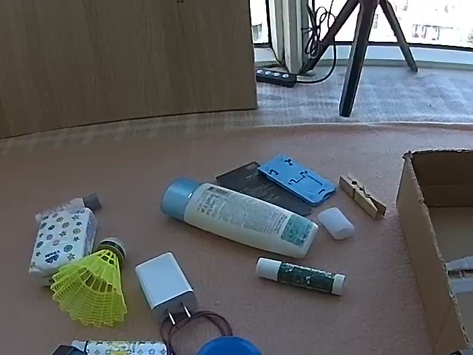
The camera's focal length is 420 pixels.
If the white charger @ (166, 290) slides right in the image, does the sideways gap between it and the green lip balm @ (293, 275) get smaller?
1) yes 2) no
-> 1)
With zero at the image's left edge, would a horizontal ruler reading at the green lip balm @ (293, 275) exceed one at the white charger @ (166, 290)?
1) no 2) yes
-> 2)
